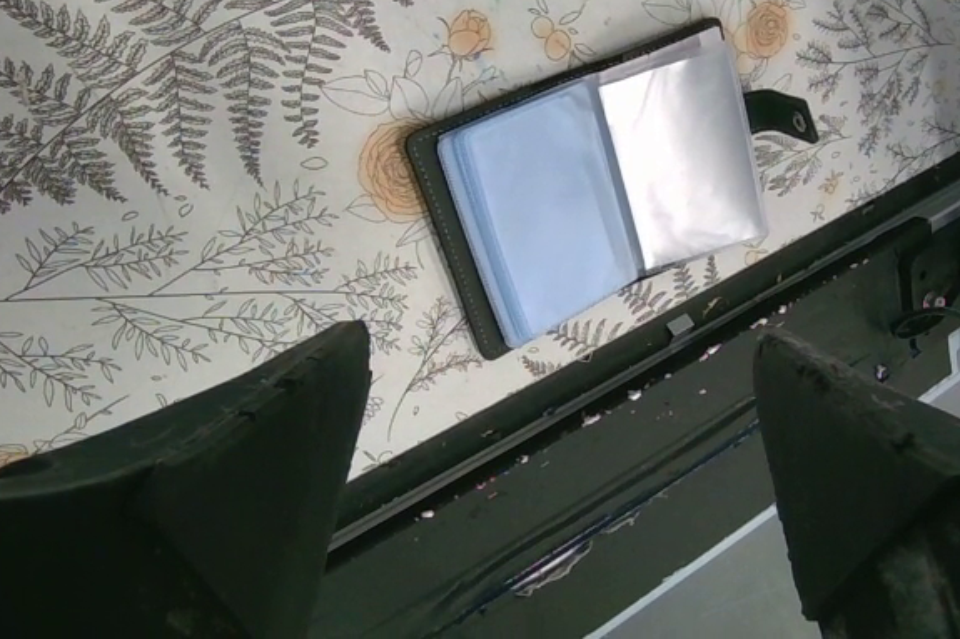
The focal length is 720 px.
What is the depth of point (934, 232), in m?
0.44
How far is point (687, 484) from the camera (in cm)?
38.9
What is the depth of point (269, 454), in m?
0.10
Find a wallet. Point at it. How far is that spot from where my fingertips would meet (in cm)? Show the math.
Where the fingertips would meet: at (555, 337), depth ≈ 14.9 cm
Wallet: at (590, 179), depth ≈ 31.0 cm
Ahead = object depth - fingertip depth = 31.0 - 14.9 = 16.1 cm
Right of the fingertips ≈ 1.3 cm
Down from the fingertips ≈ -4.8 cm
Total distance = sqrt(ahead^2 + right^2 + down^2) = sqrt(16.1^2 + 1.3^2 + (-4.8)^2) = 16.9 cm
